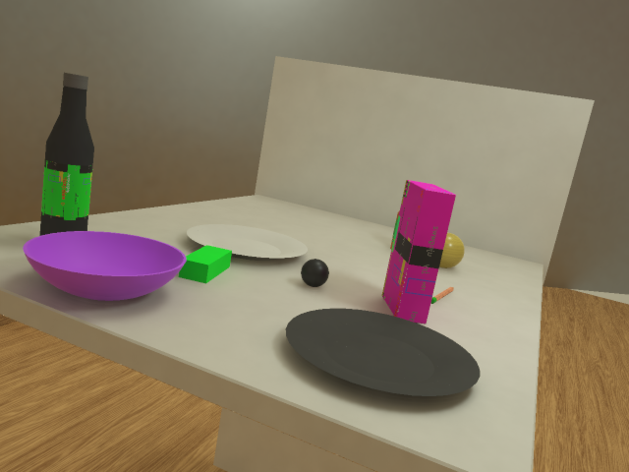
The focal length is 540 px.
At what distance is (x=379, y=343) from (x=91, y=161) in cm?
46.0

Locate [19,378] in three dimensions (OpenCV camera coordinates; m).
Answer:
(-1.063, 0.511, 1.954)

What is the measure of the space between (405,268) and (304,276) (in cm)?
14.6

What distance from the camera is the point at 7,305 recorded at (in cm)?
57.2

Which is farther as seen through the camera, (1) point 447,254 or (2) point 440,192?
(1) point 447,254

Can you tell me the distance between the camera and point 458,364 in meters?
0.559

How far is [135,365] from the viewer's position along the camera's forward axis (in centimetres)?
51.2

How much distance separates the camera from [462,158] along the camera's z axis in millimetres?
1266

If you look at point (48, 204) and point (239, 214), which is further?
point (239, 214)

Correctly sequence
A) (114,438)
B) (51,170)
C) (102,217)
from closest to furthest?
(51,170) → (102,217) → (114,438)

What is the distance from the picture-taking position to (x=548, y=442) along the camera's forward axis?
7.115ft

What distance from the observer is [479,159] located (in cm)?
125.2

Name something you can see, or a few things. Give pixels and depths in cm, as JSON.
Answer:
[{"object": "bowl", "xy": [103, 261], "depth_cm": 67.5}, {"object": "box", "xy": [417, 250], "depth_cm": 67.3}, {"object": "bottle", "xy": [68, 163], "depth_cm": 71.5}, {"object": "ball", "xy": [314, 272], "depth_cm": 74.6}]

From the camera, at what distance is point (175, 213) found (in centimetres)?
107.3

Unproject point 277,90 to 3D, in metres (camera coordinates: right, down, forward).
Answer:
(-0.097, -0.382, 1.429)

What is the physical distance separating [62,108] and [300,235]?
0.503 m

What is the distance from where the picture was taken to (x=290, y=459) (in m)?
1.562

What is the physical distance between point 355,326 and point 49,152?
45.8cm
